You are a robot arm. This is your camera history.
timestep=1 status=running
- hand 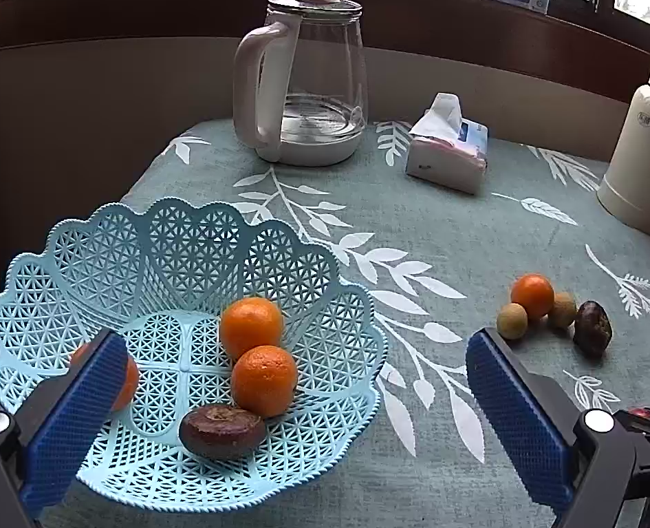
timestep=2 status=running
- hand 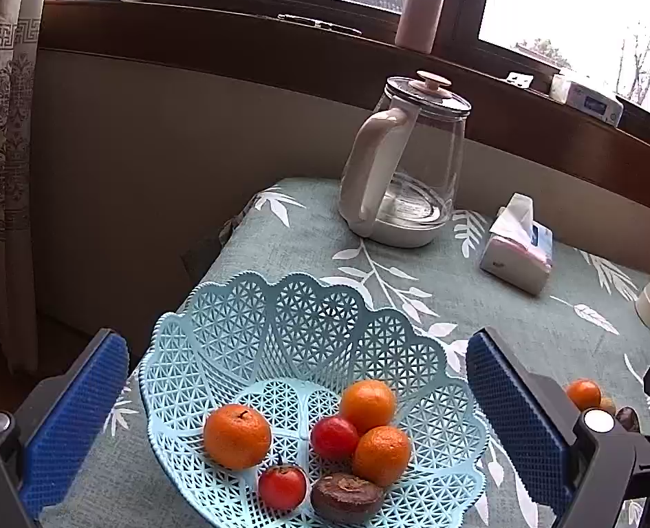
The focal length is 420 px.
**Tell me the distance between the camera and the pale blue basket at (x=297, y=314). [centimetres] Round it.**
Maybe 32 centimeters.

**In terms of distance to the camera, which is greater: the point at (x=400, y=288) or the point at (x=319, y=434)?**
Looks like the point at (x=400, y=288).

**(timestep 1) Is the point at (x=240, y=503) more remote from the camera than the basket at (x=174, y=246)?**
no

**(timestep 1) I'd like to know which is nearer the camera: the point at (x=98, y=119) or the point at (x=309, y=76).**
the point at (x=309, y=76)

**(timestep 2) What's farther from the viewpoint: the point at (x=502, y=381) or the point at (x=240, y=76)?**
That would be the point at (x=240, y=76).

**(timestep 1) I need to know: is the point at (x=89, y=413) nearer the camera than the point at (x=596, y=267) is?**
yes

